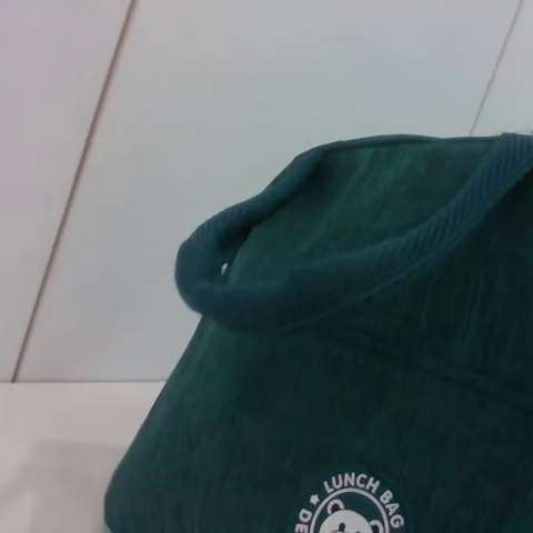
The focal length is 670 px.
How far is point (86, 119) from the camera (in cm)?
38.6
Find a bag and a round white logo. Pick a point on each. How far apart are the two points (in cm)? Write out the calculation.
Bag: pixel (450, 335), depth ≈ 25.0 cm
Round white logo: pixel (353, 502), depth ≈ 25.1 cm
Difference across the image ≈ 7.1 cm
Depth difference = 25.1 − 25.0 = 0.1 cm
Straight-line distance = √(difference across the image² + depth difference²) = √(7.1² + 0.1²) = 7.1 cm
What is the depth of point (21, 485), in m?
0.310
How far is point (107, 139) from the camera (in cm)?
40.0
